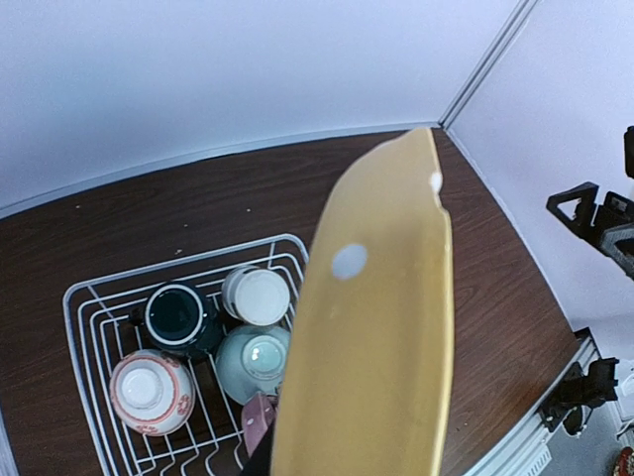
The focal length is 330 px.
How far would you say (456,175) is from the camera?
777 mm

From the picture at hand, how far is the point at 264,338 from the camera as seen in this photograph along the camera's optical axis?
1.231 ft

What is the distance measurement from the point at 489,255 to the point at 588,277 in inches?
11.41

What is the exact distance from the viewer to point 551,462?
1.543 ft

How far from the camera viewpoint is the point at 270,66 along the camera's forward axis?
50.8 centimetres

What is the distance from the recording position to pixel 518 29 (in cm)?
60.1

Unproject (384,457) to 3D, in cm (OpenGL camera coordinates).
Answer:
(0.8, -2.8, -3.8)

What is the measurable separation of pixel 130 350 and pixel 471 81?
96.6cm

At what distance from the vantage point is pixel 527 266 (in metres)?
0.70

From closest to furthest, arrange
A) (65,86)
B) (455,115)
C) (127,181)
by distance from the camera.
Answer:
1. (65,86)
2. (127,181)
3. (455,115)

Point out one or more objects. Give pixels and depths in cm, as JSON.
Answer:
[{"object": "dark green cup", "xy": [178, 315], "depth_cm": 34.0}, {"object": "pale green cup", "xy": [254, 359], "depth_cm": 36.3}, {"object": "beige-brown cup", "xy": [257, 296], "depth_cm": 36.8}, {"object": "white-red patterned cup", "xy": [149, 390], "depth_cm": 31.2}]

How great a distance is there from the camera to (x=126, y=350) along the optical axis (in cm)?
39.4

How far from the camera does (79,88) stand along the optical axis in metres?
0.36

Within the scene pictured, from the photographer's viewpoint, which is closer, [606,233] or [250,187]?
[606,233]

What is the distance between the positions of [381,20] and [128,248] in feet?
1.93

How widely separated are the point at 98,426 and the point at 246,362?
0.785 feet

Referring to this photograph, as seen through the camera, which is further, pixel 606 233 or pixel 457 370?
pixel 457 370

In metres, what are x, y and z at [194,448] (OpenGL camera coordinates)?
(-0.172, -0.263, -0.361)
